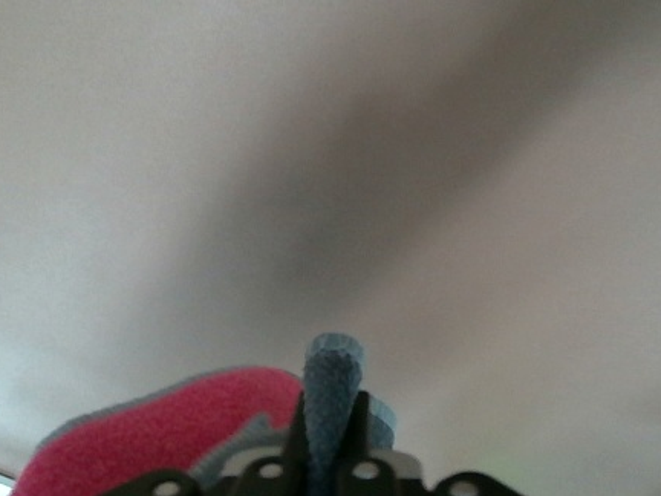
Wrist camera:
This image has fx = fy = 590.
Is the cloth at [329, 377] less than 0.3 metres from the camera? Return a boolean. true
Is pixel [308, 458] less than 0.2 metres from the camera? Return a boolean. true
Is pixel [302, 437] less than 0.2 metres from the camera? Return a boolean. true
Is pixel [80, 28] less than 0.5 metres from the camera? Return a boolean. true
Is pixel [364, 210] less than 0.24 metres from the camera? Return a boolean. false
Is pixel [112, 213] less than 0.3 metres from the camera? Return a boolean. false
